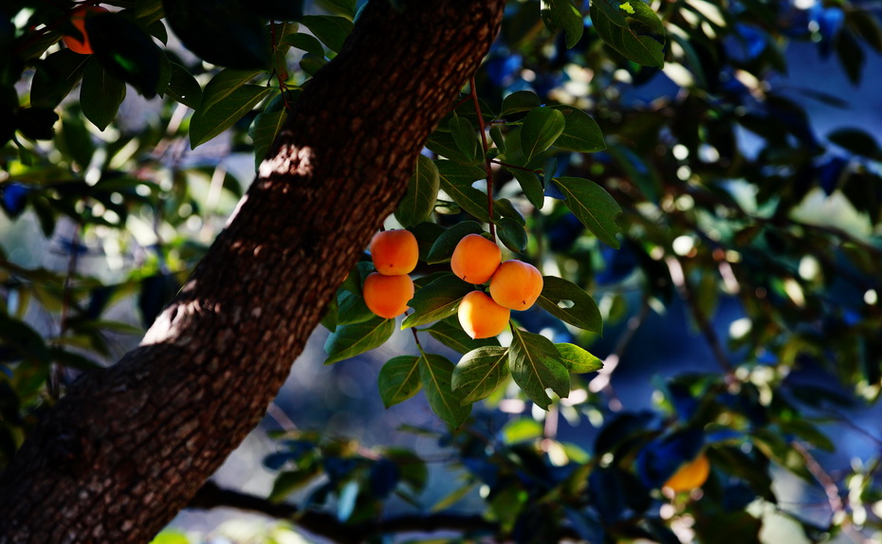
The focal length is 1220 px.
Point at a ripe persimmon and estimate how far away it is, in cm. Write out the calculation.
Pixel: (482, 316)
Endpoints: (459, 304), (505, 327)
Span in the image = sqrt((505 - 459)^2 + (327 - 304)^2) = 51 px
Physical span: about 5.3 cm
Depth = focal length * physical span / span in the image = 1220 * 5.3 / 51 = 126.8 cm
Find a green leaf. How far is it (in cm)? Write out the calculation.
Pixel: (125, 50)
Endpoints: (94, 14), (156, 86)
Span in the image = sqrt((156 - 94)^2 + (86 - 14)^2) = 95 px
Physical span: about 8.9 cm
Depth = focal length * physical span / span in the image = 1220 * 8.9 / 95 = 114.3 cm
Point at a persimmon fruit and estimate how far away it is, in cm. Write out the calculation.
Pixel: (387, 294)
Endpoints: (361, 293), (413, 294)
Span in the image = sqrt((413 - 361)^2 + (294 - 293)^2) = 52 px
Physical span: about 5.5 cm
Depth = focal length * physical span / span in the image = 1220 * 5.5 / 52 = 129.0 cm
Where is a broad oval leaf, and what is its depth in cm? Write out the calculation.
Pixel: (225, 114)
Endpoints: (190, 137), (269, 87)
Span in the image = sqrt((269 - 190)^2 + (137 - 87)^2) = 93 px
Physical span: about 10.5 cm
Depth = focal length * physical span / span in the image = 1220 * 10.5 / 93 = 137.7 cm
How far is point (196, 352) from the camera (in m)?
1.209
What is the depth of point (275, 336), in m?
1.234
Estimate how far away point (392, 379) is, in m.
1.414
